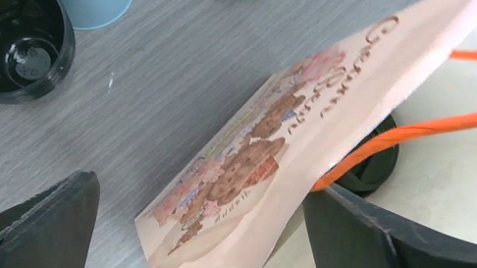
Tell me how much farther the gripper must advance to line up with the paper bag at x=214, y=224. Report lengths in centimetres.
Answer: 1.0 cm
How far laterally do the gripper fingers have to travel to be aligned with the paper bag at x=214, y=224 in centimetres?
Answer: 0.7 cm to the right
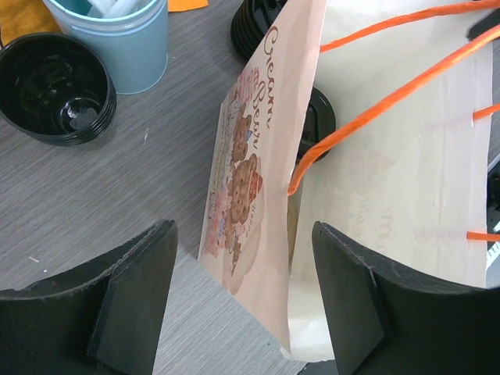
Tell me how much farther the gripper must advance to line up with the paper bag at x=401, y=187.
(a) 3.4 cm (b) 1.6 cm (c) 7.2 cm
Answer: c
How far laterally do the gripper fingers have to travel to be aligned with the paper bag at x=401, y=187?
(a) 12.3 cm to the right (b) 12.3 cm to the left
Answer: a
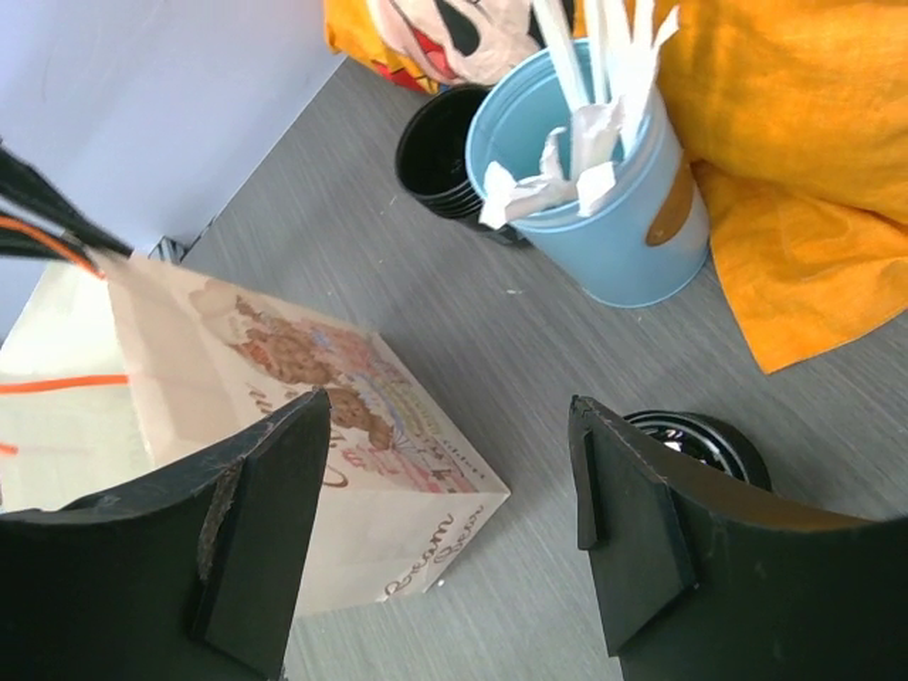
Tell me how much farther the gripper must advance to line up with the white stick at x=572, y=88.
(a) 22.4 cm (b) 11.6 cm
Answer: a
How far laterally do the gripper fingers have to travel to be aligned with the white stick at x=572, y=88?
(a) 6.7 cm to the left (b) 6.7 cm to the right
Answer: b
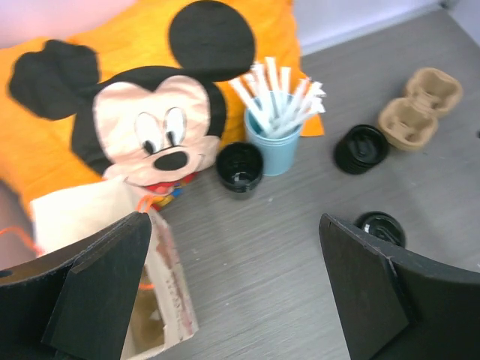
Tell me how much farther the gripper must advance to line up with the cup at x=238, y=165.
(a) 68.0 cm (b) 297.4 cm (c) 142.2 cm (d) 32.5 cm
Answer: d
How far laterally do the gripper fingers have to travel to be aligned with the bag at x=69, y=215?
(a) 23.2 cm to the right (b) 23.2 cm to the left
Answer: b
